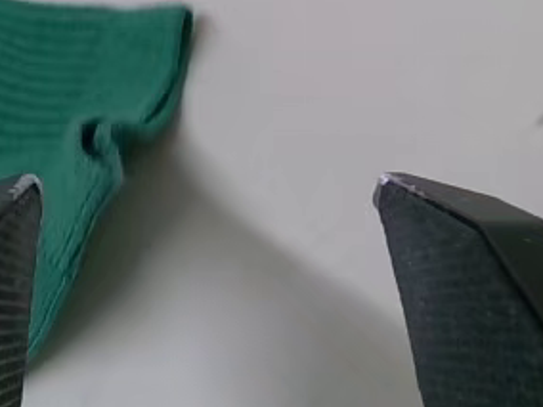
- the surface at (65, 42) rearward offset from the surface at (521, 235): 84 millimeters.
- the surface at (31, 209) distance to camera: 98 millimeters.
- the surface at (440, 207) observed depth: 91 millimeters.
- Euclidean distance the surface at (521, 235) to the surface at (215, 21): 91 millimeters.
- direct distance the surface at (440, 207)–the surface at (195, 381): 62 millimeters.
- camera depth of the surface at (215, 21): 153 millimeters.
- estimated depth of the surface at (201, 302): 137 millimeters.
